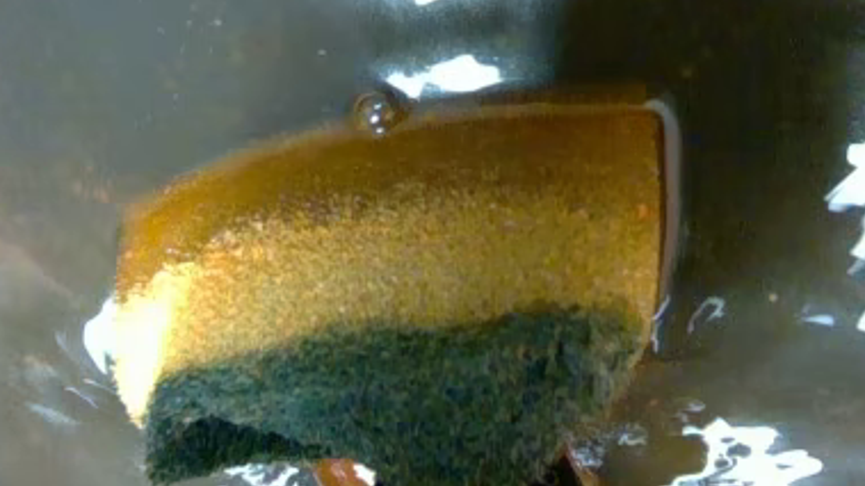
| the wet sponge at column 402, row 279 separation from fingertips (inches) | 1.4 |
